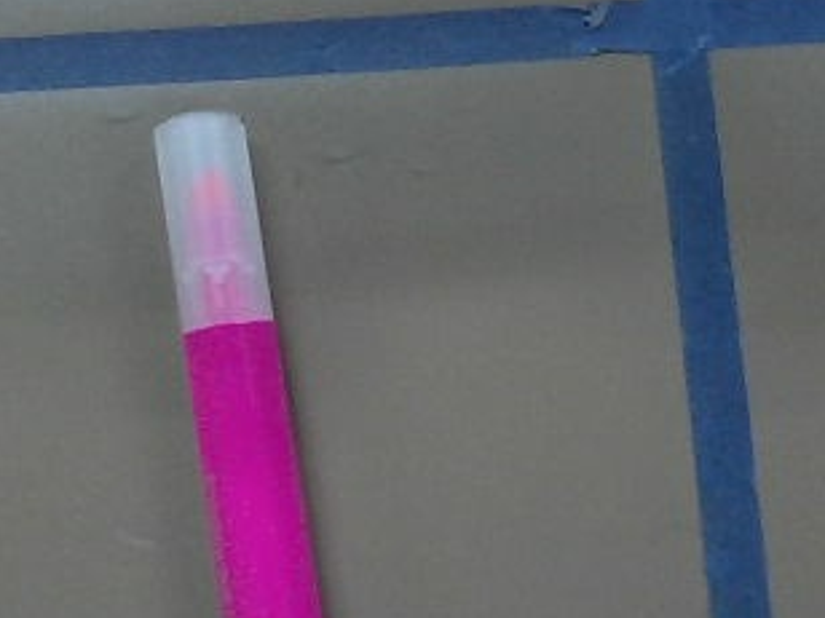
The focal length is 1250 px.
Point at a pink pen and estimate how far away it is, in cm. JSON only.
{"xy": [263, 560], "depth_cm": 19.8}
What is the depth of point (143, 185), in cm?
21.6
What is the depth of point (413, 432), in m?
0.208
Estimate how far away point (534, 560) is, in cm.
20.4
